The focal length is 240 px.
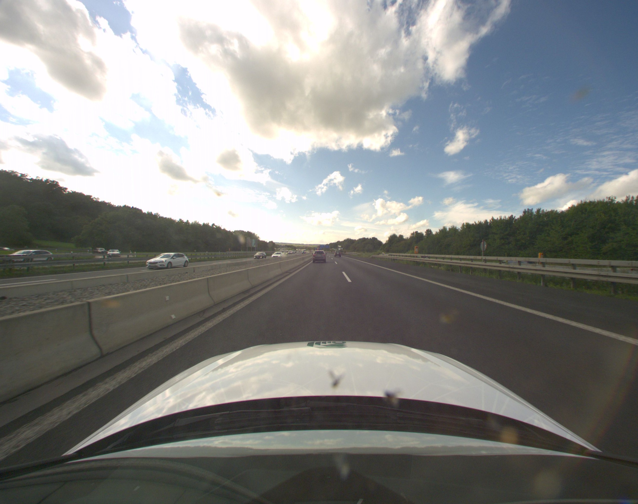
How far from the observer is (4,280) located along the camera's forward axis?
1326cm

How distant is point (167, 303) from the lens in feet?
17.6

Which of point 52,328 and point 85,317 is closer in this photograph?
point 52,328

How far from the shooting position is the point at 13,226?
78.1 m

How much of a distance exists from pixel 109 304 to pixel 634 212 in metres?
65.0

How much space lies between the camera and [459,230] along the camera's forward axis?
7460 cm

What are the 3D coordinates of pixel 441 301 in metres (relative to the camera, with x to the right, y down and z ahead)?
(3.51, 1.49, 7.08)

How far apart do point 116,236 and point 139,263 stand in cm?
5922

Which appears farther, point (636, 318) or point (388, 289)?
point (388, 289)

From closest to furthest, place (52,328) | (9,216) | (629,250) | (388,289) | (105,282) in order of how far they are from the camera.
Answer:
(52,328)
(105,282)
(388,289)
(629,250)
(9,216)

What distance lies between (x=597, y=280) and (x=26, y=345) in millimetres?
15350

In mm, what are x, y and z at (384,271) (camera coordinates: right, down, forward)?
(4555, 1513, 17767)

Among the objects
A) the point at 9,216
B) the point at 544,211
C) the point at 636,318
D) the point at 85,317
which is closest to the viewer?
the point at 85,317

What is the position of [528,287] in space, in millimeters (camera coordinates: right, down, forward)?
(8009, 1426, 9349)

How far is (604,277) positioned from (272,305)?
11163 millimetres

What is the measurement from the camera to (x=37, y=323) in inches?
117

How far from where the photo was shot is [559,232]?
46.2 metres

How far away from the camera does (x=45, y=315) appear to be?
3.07 m

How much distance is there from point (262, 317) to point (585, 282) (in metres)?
12.5

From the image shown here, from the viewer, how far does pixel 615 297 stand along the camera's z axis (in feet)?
25.0

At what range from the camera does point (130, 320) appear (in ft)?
14.3

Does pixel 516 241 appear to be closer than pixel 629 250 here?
No

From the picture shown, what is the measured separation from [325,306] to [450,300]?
149 inches
